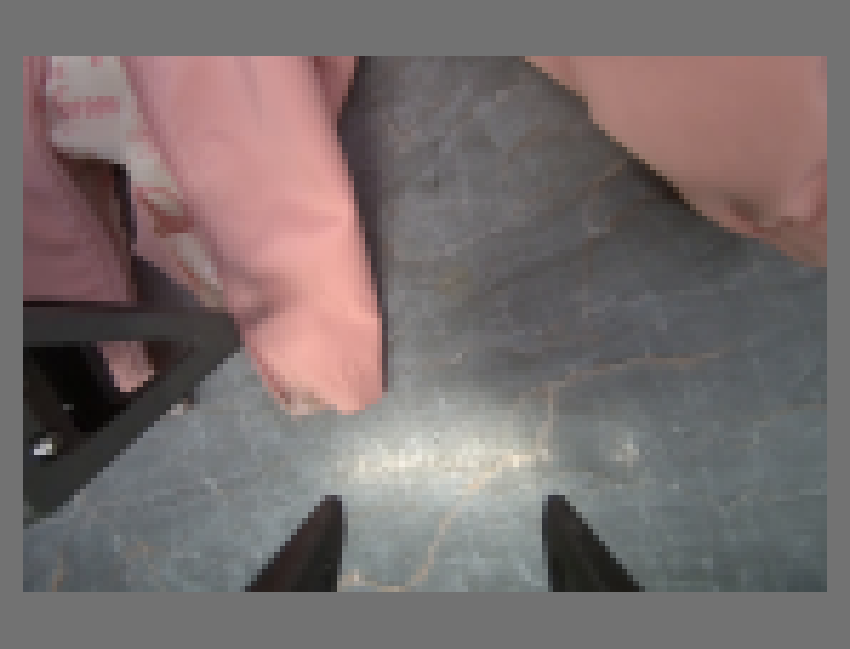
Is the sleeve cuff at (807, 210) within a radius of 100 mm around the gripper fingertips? No
